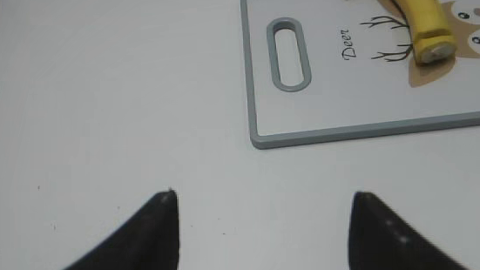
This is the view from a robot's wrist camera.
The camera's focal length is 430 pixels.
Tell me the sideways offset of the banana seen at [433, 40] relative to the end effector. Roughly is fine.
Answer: 7 in right.
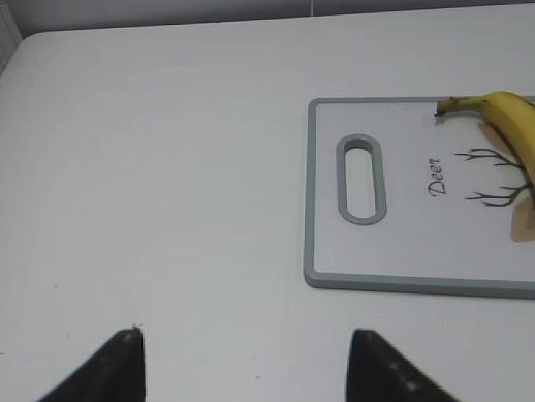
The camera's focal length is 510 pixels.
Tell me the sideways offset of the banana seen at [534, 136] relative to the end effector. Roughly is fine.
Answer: 10 in right.
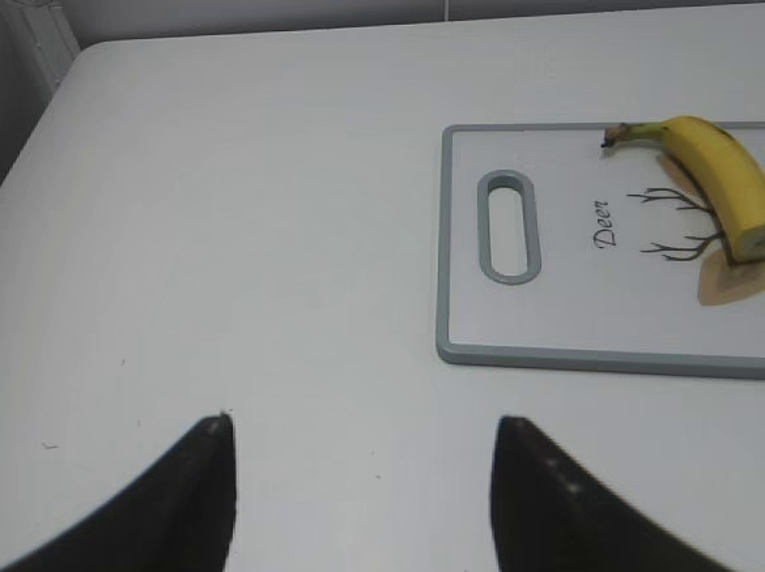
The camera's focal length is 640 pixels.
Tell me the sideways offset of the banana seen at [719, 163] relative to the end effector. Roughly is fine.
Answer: 10 in right.
